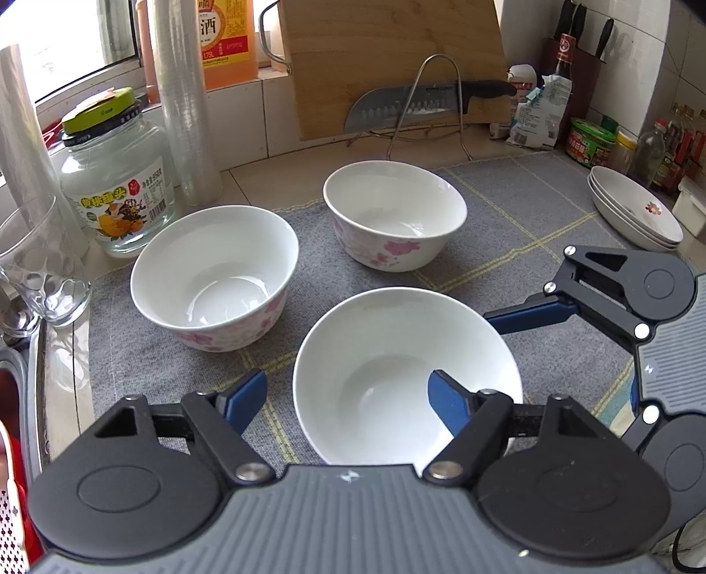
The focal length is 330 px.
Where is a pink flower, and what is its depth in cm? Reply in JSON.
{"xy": [396, 247], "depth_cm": 21.6}
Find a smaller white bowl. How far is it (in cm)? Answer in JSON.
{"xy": [212, 277], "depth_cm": 23.2}
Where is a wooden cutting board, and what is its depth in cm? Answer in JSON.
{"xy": [347, 48], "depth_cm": 27.7}
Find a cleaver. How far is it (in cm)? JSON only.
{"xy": [378, 108], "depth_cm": 31.9}
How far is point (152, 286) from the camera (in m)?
0.188
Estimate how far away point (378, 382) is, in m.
0.188
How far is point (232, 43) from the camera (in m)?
0.268
